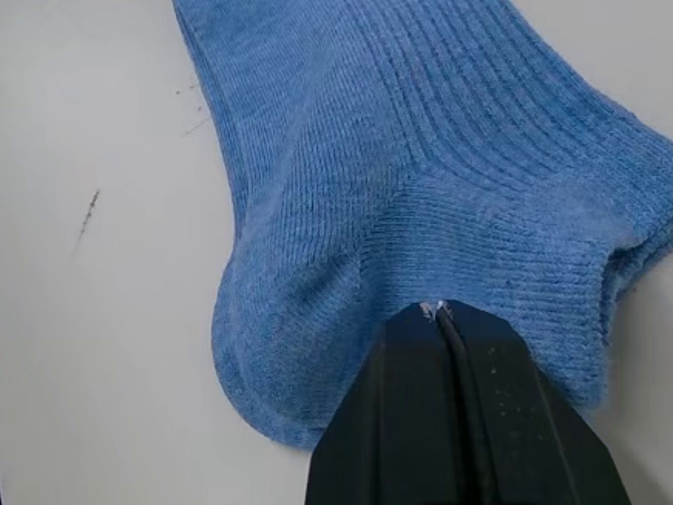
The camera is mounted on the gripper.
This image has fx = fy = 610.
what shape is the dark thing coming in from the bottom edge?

it's wide at the bottom and tapers to a narrower, blunt tip.

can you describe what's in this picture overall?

a blue knitted sock with ribbed sections is lying on a plain whitish surface that has a few dark scuff marks. a black gripper comes in from the bottom edge, with its jaws together over the sock.

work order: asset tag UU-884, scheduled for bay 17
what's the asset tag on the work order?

the asset tag is UU-884.

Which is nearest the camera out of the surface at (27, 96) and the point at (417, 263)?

the point at (417, 263)

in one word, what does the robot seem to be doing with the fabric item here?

grasping

